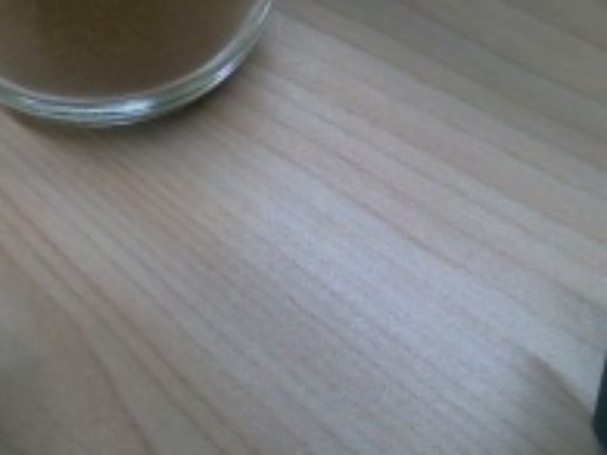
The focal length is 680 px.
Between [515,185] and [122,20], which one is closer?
[122,20]

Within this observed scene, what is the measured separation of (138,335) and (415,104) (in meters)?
0.051

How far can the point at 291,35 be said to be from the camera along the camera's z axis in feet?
0.338

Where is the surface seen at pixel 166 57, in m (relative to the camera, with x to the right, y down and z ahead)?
(-0.016, -0.020, 0.080)

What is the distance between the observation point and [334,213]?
0.089 meters

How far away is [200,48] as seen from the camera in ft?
0.271

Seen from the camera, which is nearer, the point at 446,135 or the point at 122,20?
the point at 122,20

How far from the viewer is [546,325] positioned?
3.36 inches

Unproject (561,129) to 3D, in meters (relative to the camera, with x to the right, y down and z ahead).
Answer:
(0.035, -0.013, 0.100)

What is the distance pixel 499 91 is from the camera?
10.2 cm

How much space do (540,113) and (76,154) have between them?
65 mm

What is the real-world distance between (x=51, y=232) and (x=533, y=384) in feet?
0.199

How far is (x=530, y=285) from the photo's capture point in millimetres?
88

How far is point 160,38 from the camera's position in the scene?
77 millimetres

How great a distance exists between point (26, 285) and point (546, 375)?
2.46 inches

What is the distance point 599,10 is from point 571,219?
39mm

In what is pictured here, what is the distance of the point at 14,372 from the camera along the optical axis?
0.242 feet

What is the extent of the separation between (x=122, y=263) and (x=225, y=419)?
0.91 inches

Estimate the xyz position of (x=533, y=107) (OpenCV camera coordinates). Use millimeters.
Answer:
(32, -17, 102)

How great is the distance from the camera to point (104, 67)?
77mm
